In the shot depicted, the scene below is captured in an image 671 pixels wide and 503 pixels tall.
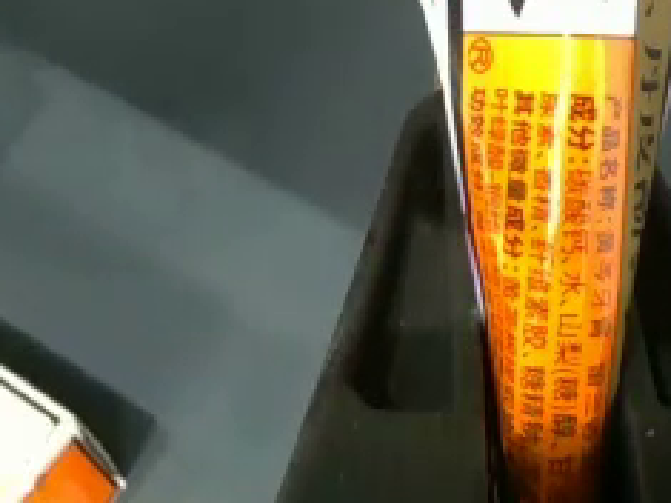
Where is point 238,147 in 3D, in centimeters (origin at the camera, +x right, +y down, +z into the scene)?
(-3.8, -4.3, 38.7)

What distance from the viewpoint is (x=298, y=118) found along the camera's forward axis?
1.266 ft

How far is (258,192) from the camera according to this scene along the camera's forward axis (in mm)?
375

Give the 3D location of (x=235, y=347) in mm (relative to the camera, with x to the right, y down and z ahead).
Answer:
(-34, 34, 349)

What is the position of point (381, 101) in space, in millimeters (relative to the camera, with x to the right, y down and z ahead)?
(19, -61, 378)

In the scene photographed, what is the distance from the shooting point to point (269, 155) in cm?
38.0

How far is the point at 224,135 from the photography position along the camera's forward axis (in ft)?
1.284

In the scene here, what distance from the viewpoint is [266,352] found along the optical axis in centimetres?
34.4

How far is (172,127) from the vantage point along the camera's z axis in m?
0.401

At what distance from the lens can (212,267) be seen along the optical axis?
0.367 m

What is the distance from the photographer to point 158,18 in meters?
0.435

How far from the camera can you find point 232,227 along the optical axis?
1.221 feet
